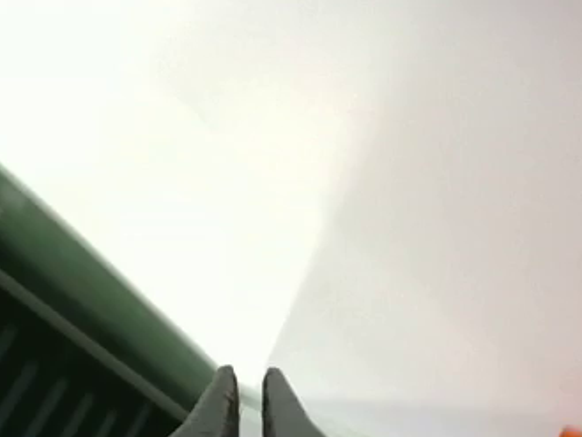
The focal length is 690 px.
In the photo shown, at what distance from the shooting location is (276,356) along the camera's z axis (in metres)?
0.849

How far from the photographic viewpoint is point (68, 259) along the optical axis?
2039 mm

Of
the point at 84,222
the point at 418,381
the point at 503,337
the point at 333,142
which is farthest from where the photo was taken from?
the point at 84,222

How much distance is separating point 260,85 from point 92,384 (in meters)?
2.167

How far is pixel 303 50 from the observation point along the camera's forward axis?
0.316m

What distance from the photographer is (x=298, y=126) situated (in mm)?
372

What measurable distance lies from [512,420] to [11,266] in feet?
5.362

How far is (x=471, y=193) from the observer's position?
34.2 centimetres

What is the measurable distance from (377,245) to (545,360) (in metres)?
0.143

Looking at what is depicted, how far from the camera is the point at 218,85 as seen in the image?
14.85 inches

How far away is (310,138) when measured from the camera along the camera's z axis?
0.377 m

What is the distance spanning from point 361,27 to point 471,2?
0.051 m

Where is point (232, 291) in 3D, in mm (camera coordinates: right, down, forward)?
(-60, 74, 697)

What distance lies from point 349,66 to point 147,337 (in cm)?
219.8

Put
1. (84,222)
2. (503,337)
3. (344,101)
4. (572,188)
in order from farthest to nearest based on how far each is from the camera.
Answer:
(84,222), (503,337), (344,101), (572,188)

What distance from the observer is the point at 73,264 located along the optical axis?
6.752 feet

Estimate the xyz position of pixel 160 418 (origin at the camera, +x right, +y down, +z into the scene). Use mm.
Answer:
(-513, 783, 2636)

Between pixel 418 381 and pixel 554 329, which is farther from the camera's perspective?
pixel 418 381

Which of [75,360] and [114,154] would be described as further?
[75,360]

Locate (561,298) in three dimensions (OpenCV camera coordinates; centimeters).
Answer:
(14.8, 4.4, 38.3)

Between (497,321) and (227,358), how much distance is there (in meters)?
0.605

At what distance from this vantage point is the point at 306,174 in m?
0.413

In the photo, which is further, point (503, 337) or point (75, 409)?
point (75, 409)
